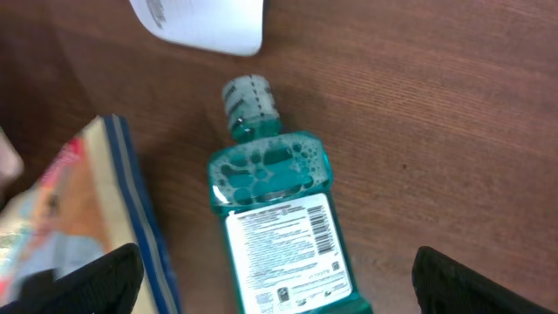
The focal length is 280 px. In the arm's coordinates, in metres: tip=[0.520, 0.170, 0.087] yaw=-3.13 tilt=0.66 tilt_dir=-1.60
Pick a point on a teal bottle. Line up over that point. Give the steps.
Teal bottle: at (270, 174)
Where the gripper would land: (273, 246)
Error right in the picture ≈ -0.002 m
Error up in the picture ≈ 0.038 m
Picture right, in the arm's axes = (cos(yaw), sin(yaw)) = (cos(-3.13), sin(-3.13)) = (-1.000, -0.012)
Picture up, in the arm's axes = (-sin(yaw), cos(yaw)) = (0.012, -1.000)
Move = error right × picture right + error up × picture up = -0.002 × (-1.000, -0.012) + 0.038 × (0.012, -1.000) = (0.002, -0.038) m
Goal = tip + move = (0.520, 0.170) + (0.002, -0.038) = (0.522, 0.132) m
Length of the move = √(0.002² + (-0.038)²) = 0.038 m
Lined up to begin with (within 0.02 m)? 0.038 ≥ 0.02, so no
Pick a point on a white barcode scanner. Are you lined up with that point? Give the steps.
White barcode scanner: at (218, 25)
Where the gripper would land: (273, 246)
Error right in the picture ≈ -0.036 m
Error up in the picture ≈ 0.136 m
Picture right, in the arm's axes = (cos(yaw), sin(yaw)) = (cos(-3.13), sin(-3.13)) = (-1.000, -0.012)
Picture up, in the arm's axes = (-sin(yaw), cos(yaw)) = (0.012, -1.000)
Move = error right × picture right + error up × picture up = -0.036 × (-1.000, -0.012) + 0.136 × (0.012, -1.000) = (0.038, -0.136) m
Goal = tip + move = (0.520, 0.170) + (0.038, -0.136) = (0.558, 0.034) m
Length of the move = √(0.038² + (-0.136)²) = 0.141 m
Lined up (within 0.02 m)? 0.141 ≥ 0.02, so no
